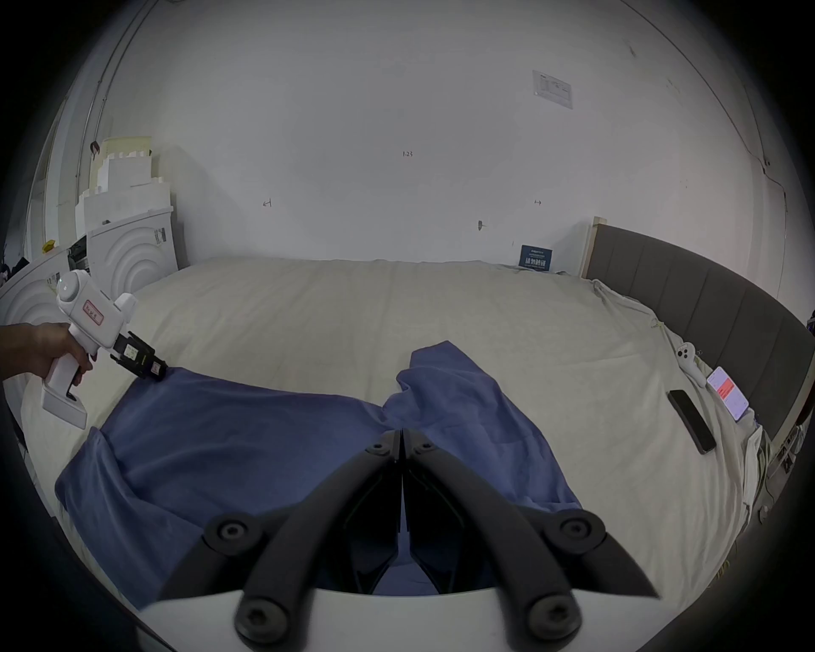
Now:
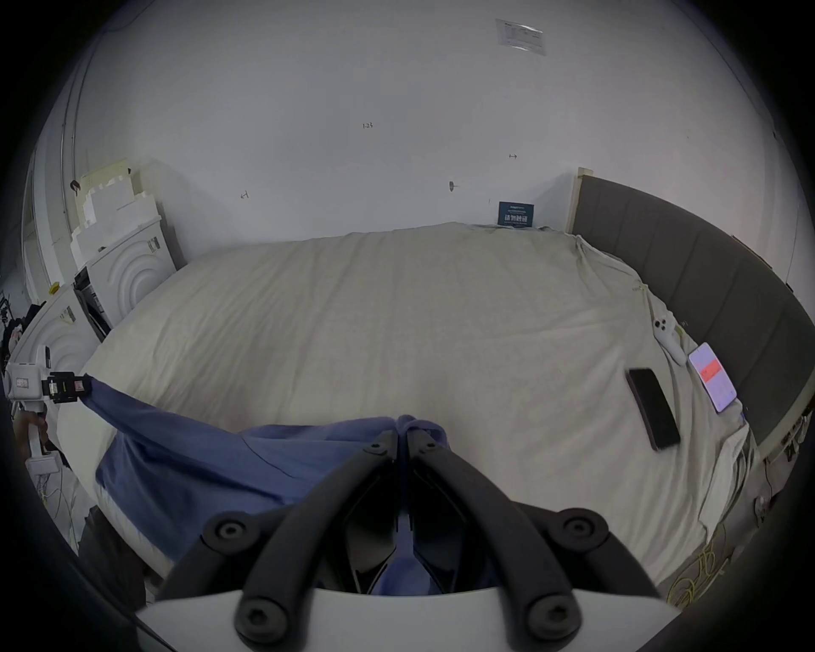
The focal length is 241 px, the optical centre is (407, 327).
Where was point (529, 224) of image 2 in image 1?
[546, 269]
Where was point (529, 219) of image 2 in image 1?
[546, 264]
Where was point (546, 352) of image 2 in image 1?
[608, 377]
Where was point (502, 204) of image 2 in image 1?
[524, 247]
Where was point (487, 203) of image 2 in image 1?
[511, 245]
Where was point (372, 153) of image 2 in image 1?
[408, 182]
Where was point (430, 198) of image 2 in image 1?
[458, 235]
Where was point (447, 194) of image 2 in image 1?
[474, 232]
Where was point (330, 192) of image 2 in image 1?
[359, 215]
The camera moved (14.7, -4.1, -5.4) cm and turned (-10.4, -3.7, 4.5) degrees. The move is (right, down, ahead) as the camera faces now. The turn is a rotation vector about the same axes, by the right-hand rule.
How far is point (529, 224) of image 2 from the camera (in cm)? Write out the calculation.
Same point in image 1: (546, 269)
Lens distortion: too large to triangulate
Estimated depth ≈ 98.6 cm
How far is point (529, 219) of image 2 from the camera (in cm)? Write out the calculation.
Same point in image 1: (546, 264)
Lens distortion: too large to triangulate
Estimated depth ≈ 97.2 cm
